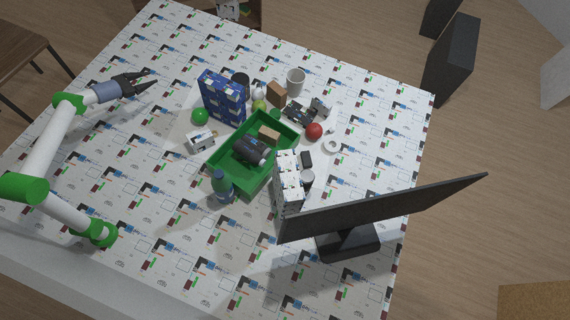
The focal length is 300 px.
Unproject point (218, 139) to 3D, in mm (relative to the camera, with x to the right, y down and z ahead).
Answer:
(-260, -81, 1161)

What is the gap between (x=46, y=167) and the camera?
0.681 meters

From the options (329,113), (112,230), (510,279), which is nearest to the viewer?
(112,230)

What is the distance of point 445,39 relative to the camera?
85.92 inches

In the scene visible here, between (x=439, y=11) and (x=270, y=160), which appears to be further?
(x=439, y=11)

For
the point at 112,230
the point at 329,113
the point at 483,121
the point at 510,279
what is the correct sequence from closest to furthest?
the point at 112,230, the point at 329,113, the point at 510,279, the point at 483,121

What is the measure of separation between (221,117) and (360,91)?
24.58 inches

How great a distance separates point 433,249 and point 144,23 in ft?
6.619

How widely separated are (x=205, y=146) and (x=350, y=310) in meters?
0.753

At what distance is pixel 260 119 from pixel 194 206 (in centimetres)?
42.8

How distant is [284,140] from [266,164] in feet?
0.416

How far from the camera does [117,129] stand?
1.147 meters

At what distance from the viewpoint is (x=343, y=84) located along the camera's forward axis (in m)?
1.333

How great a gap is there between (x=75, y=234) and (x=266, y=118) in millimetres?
722

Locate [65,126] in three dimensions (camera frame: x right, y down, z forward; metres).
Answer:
(-0.585, -0.089, 0.791)

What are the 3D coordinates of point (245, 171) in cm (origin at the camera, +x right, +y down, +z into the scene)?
(-14.6, 4.2, 110.9)

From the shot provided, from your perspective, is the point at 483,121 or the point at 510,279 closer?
the point at 510,279

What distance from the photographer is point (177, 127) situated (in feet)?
3.839

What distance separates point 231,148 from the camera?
1.144 meters

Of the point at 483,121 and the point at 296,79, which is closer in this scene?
the point at 296,79

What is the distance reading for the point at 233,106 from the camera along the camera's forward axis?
104.6 cm

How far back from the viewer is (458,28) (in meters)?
2.080

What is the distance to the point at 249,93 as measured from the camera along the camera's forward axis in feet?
4.037
